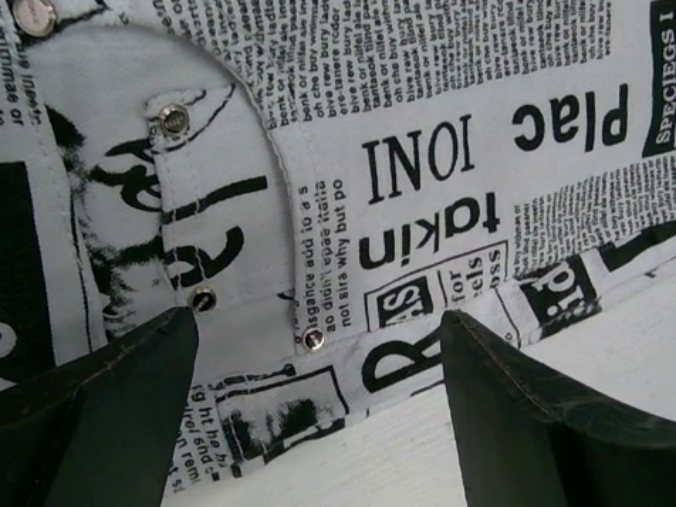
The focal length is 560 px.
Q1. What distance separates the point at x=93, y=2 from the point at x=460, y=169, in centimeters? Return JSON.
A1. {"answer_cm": 11.8}

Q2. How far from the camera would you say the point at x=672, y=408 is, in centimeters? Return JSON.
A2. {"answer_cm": 28.8}

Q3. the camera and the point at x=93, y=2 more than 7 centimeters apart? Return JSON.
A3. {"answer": true}

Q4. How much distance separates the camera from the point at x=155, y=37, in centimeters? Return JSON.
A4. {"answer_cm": 13.2}

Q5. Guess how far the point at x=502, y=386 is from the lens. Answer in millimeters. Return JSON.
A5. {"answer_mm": 93}

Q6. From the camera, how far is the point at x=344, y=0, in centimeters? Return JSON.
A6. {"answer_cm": 15.1}

